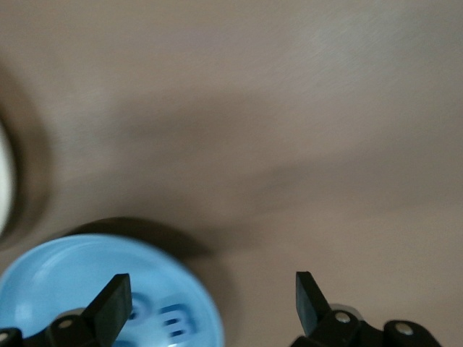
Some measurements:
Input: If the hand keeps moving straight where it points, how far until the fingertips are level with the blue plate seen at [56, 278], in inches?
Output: About 2.9in.
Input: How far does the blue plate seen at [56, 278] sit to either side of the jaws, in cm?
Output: Left by 14.1cm.
